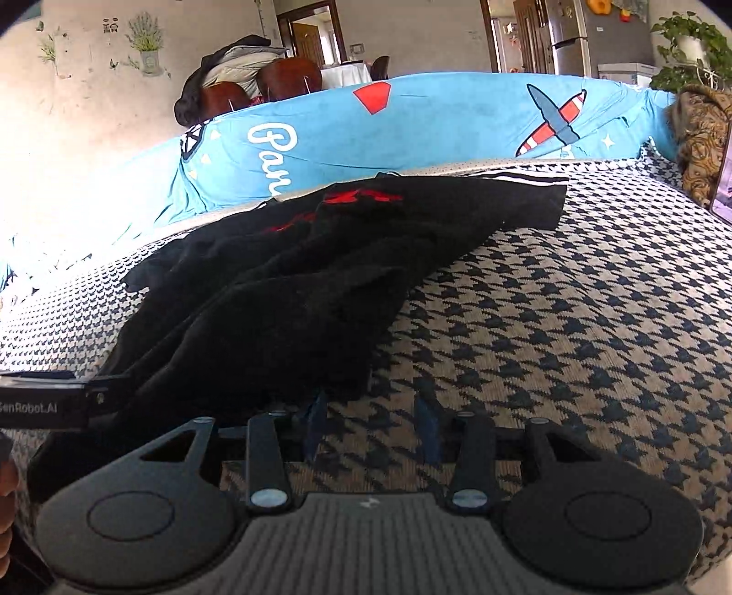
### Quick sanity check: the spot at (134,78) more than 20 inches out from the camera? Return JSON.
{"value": true}

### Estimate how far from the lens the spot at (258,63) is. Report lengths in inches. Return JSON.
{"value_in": 52.3}

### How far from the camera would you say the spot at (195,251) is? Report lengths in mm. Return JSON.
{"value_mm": 351}

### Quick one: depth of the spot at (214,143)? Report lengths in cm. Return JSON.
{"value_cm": 48.4}

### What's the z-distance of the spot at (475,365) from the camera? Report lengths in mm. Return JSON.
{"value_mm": 185}

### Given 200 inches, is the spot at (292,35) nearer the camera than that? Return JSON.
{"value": true}

